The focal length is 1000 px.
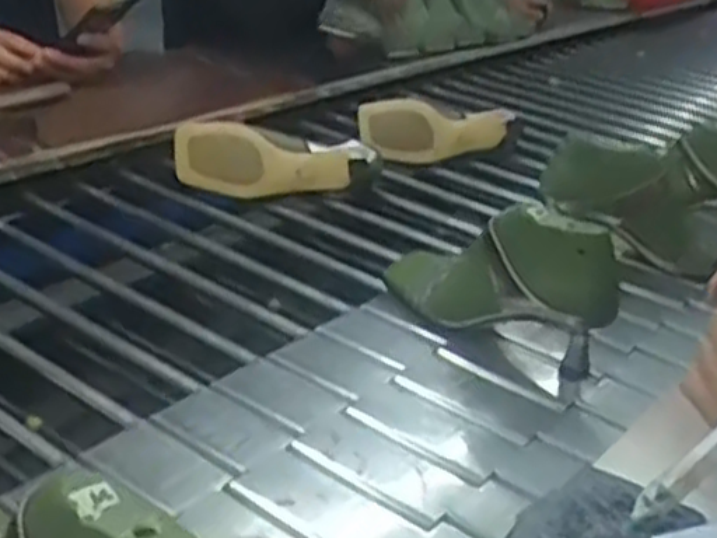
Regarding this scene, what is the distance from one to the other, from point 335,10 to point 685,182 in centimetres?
64.4

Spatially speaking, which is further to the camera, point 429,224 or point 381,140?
point 381,140

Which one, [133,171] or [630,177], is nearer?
[630,177]

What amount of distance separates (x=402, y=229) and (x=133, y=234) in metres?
0.297

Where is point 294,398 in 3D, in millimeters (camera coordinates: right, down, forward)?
(-50, 101, 779)

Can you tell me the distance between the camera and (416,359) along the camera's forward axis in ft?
2.791

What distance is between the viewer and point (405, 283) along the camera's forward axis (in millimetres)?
945

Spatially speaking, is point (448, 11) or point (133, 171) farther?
point (448, 11)

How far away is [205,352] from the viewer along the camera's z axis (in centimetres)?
83.6

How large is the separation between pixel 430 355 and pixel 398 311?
0.073 m

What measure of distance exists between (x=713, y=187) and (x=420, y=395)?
0.542 meters

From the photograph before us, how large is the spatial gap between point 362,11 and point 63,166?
1.998 ft

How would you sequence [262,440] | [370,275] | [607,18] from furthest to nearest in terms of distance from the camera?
[607,18] → [370,275] → [262,440]

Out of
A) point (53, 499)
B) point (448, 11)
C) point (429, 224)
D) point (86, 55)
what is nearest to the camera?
point (53, 499)

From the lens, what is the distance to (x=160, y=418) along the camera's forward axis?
74.1 centimetres

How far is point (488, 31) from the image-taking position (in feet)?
6.051

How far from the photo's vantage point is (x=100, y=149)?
114.6 centimetres

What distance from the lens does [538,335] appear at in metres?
0.906

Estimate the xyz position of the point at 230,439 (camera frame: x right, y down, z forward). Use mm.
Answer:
(-93, 124, 728)

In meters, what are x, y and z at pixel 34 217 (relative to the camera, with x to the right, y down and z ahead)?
(-0.341, -0.054, 1.054)

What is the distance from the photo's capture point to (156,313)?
0.895m

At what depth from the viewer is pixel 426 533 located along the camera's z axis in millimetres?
653

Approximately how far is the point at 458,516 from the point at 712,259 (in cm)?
49.4
